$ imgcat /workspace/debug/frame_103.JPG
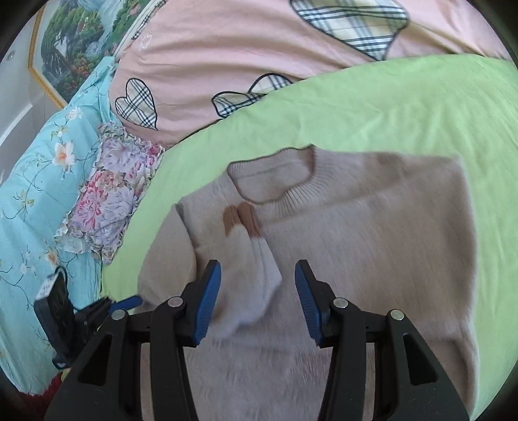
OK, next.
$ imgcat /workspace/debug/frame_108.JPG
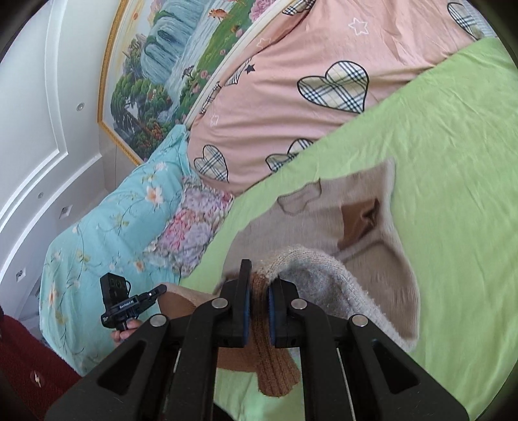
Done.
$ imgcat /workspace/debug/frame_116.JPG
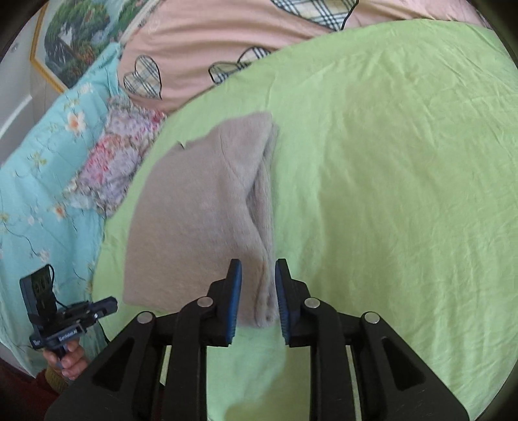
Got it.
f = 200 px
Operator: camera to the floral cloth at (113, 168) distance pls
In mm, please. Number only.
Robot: 540
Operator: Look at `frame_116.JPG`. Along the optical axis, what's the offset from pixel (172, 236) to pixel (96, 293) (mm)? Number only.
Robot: 182
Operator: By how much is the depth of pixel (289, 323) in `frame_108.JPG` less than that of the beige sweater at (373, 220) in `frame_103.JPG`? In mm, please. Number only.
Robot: 100
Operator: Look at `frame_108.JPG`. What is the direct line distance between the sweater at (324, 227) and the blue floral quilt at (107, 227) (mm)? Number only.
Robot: 794
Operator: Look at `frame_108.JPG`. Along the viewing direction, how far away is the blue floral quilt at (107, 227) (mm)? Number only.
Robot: 643
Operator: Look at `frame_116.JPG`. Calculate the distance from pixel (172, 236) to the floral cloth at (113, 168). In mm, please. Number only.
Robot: 561
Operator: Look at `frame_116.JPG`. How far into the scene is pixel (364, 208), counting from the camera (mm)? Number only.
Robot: 155
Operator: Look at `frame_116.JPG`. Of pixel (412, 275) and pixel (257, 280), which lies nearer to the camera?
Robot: pixel (412, 275)
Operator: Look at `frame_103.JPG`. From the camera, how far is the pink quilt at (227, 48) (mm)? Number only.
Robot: 293
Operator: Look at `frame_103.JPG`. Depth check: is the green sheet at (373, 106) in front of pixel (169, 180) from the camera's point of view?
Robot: yes
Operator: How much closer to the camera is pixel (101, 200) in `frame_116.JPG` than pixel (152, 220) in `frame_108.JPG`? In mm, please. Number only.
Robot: 240
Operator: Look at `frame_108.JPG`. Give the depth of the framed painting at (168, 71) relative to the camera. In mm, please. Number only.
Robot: 829
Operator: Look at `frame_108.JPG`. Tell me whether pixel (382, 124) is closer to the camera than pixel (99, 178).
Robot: yes
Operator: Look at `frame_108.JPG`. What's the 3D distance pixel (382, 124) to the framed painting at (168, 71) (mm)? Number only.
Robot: 1090
